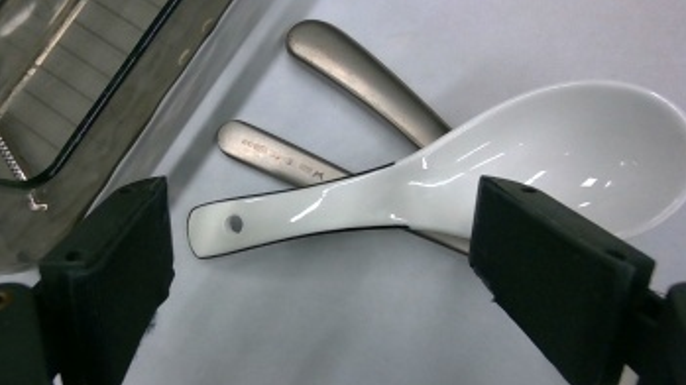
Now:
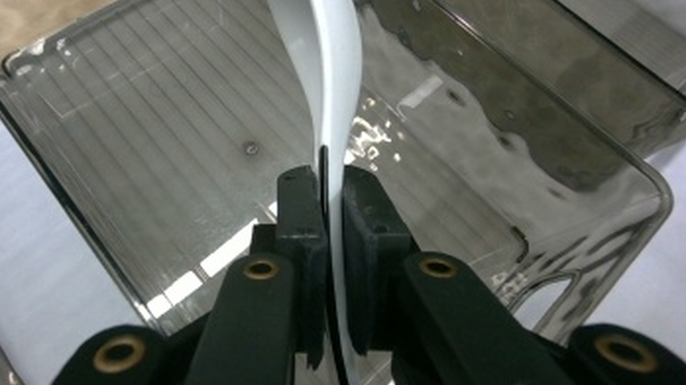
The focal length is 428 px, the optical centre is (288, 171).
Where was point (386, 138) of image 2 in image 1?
out of view
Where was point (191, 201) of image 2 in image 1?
out of view
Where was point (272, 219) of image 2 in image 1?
out of view
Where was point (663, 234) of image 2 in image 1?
out of view
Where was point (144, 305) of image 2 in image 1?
out of view
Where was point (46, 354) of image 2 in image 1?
out of view
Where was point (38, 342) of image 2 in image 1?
out of view
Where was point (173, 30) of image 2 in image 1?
out of view
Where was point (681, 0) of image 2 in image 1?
out of view
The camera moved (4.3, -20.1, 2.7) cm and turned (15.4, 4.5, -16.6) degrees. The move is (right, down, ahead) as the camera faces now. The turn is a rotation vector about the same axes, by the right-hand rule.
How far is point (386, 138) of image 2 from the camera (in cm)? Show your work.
Match in image 1: out of view, so can't triangulate
Depth: about 22.4 cm
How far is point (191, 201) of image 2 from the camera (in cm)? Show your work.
Match in image 1: out of view, so can't triangulate
Depth: about 20.5 cm
